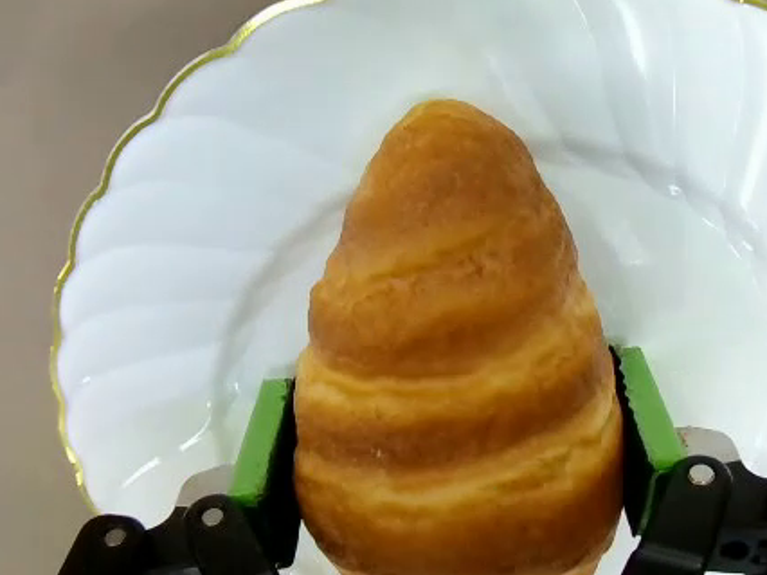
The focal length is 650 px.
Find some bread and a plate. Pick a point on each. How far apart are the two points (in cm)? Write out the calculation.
Bread: pixel (458, 410), depth ~ 10.2 cm
Plate: pixel (737, 200), depth ~ 12.5 cm
Offset in the image plane ~ 7.0 cm
Depth offset = 12.5 - 10.2 = 2.3 cm
Straight-line distance = sqrt(offset in the image plane**2 + depth offset**2) = sqrt(7.0**2 + 2.3**2) = 7.4 cm
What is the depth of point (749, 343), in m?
0.14
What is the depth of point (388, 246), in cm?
10.6
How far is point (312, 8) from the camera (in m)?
0.11
